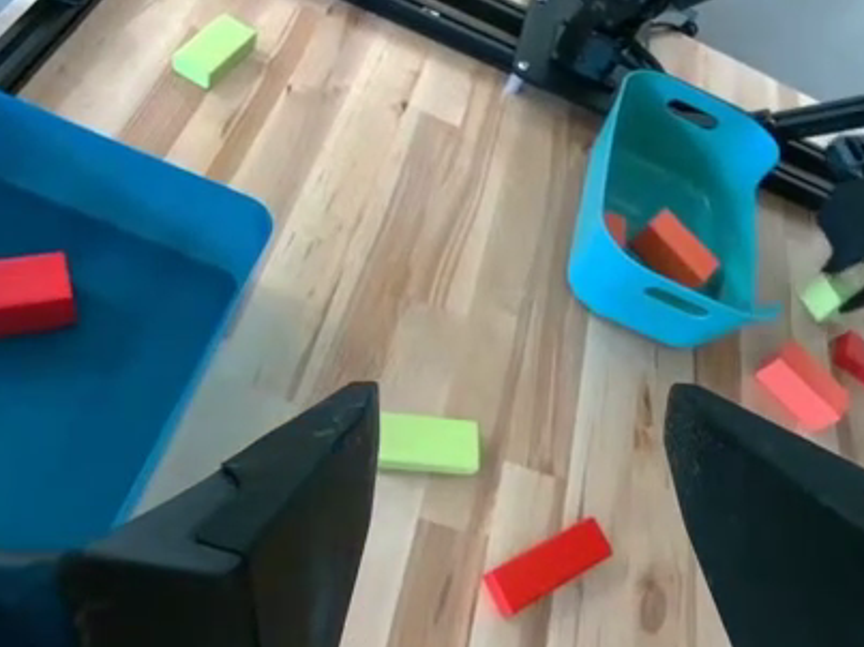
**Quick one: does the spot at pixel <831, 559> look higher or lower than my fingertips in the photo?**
Lower.

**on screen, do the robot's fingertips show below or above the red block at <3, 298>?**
Below.

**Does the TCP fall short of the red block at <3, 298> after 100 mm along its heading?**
Yes.

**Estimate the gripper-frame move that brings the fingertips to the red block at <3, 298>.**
Left by 242 mm, down by 61 mm, forward by 221 mm.

